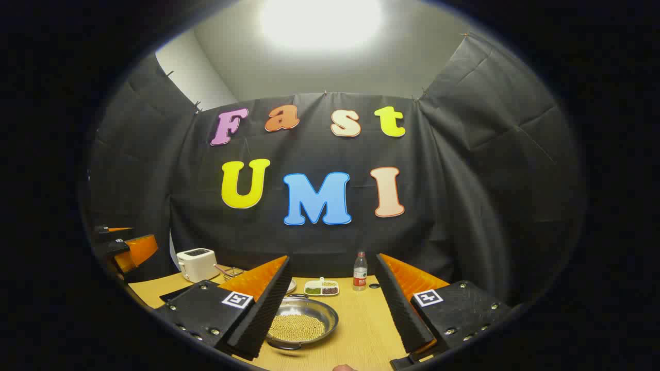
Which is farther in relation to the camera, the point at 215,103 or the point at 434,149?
the point at 215,103

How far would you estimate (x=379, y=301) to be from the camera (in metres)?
0.491

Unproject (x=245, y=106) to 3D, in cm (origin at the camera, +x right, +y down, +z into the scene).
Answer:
(-65.8, -71.8, 99.3)

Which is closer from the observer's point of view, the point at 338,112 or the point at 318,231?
the point at 318,231

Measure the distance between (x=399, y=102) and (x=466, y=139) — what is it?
24.90 inches

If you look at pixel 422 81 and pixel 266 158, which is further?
pixel 422 81

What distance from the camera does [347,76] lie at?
209.1cm

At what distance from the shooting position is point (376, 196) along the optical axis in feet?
2.793

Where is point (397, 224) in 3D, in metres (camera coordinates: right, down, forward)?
(0.347, 0.213, 0.810)

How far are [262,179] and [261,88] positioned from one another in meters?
2.674

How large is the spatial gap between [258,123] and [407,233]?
3.916ft

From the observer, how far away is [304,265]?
0.778m

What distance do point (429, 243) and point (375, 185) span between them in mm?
479

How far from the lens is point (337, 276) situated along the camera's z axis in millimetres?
762

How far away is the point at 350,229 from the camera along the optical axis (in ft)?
2.681

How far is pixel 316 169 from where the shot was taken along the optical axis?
897mm

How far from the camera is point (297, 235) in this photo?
31.99 inches
